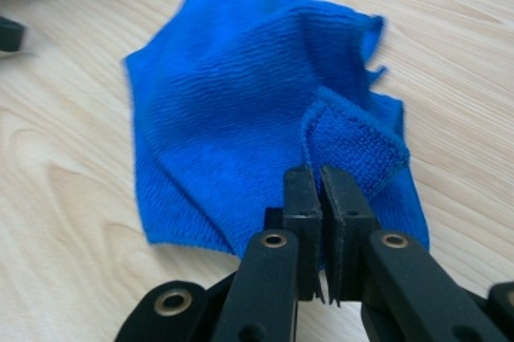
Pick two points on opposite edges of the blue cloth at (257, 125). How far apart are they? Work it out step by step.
True size ~ 15.3 cm
Edges: (134, 132), (402, 118)
Size in pixels = sqrt((402 - 134)**2 + (132 - 118)**2) = 268 px
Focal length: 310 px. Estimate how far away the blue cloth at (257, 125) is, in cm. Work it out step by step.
Depth = focal length * true size / size in pixels = 310 * 15.3 / 268 = 17.7 cm
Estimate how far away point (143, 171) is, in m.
0.16
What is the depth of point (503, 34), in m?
0.22
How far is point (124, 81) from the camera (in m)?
0.21
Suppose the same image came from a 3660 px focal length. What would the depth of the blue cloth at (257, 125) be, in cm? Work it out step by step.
Depth = focal length * true size / size in pixels = 3660 * 15.3 / 268 = 208.9 cm
